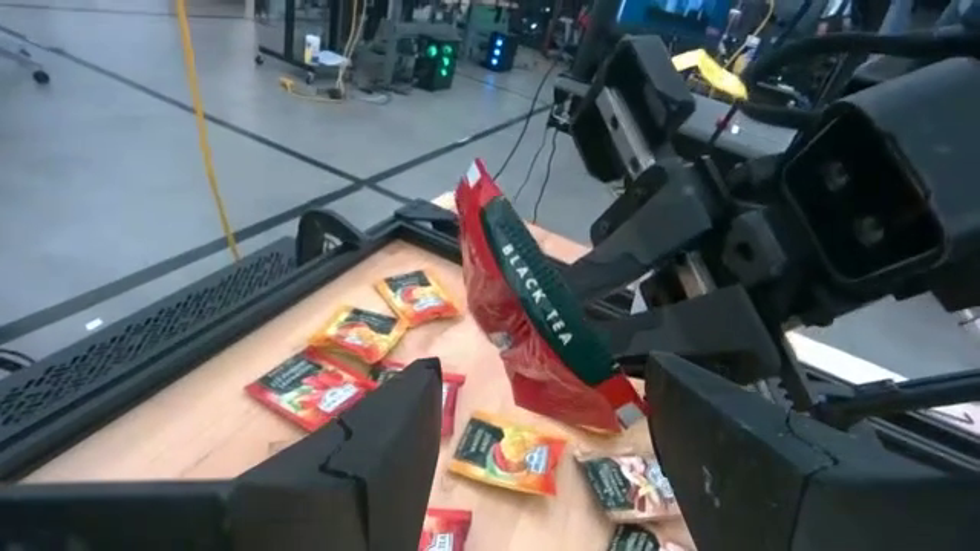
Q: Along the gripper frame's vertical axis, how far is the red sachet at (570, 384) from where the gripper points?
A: down by 1.4 cm
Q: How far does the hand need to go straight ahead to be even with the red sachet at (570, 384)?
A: 1.5 cm
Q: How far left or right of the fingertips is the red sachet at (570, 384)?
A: right by 0.9 cm
